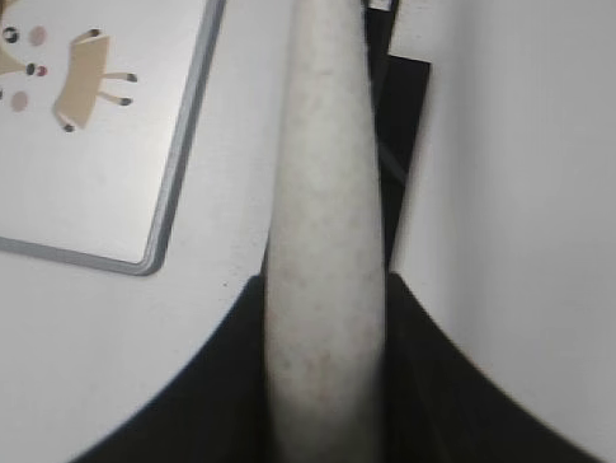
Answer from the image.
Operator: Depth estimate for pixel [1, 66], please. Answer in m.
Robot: I'd say 0.409 metres.
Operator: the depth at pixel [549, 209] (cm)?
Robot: Maybe 38.9 centimetres.
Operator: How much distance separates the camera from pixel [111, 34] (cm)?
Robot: Close to 40.5 centimetres.
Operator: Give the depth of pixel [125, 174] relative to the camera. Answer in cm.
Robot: Looks like 40.2 centimetres.
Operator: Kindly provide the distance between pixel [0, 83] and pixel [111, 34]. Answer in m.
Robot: Just about 0.077 metres.
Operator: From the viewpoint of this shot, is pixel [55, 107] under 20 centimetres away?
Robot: no
